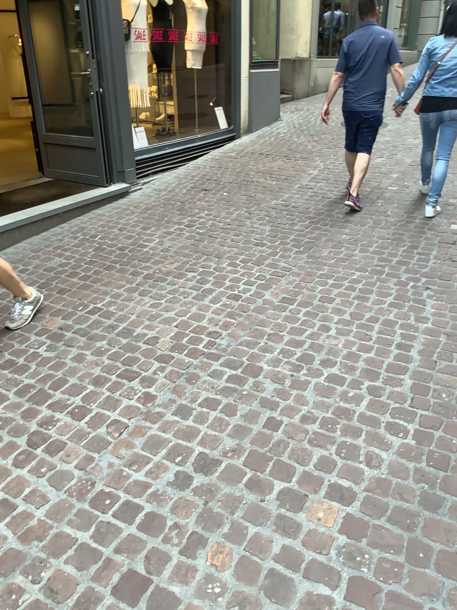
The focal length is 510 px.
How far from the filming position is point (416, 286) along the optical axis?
3.27 metres

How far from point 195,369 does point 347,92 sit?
3.06 meters

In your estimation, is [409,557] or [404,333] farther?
[404,333]

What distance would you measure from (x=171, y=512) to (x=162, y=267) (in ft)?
7.00

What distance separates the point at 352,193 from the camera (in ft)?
15.4

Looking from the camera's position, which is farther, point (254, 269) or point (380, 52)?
point (380, 52)

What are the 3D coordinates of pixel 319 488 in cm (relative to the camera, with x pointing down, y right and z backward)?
(71, 34, -190)

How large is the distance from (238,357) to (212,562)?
1171 mm

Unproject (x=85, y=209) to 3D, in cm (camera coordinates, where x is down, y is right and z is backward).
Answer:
(-85, -136, -486)

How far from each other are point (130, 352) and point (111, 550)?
1.20m

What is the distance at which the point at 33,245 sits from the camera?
4.10 meters

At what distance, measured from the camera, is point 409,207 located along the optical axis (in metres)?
4.63

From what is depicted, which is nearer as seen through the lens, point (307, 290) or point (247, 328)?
point (247, 328)

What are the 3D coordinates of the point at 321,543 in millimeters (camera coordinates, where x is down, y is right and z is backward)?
(822, 315, -1699)

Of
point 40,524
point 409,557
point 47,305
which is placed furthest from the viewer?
point 47,305

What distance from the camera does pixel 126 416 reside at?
2316 millimetres

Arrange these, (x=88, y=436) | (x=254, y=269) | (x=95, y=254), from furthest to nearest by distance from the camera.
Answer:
(x=95, y=254) > (x=254, y=269) > (x=88, y=436)

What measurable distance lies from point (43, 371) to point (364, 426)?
1626 millimetres

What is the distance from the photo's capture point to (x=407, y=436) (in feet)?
6.93

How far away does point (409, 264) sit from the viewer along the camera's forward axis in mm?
3561

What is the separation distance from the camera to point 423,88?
4.08 meters

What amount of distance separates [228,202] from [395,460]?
340 cm

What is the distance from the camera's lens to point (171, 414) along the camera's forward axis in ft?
7.60
